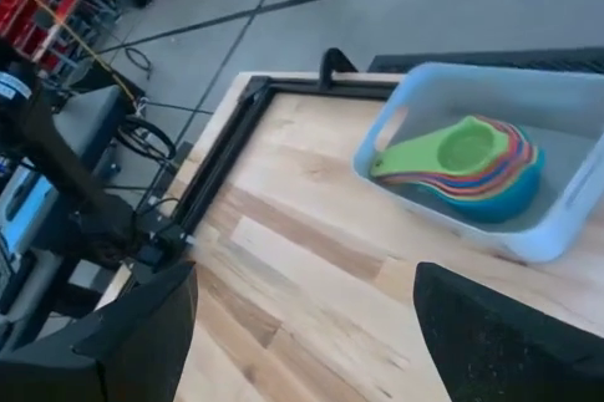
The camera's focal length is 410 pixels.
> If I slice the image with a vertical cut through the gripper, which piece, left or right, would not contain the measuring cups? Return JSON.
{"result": "left"}
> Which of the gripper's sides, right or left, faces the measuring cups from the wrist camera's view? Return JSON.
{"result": "right"}
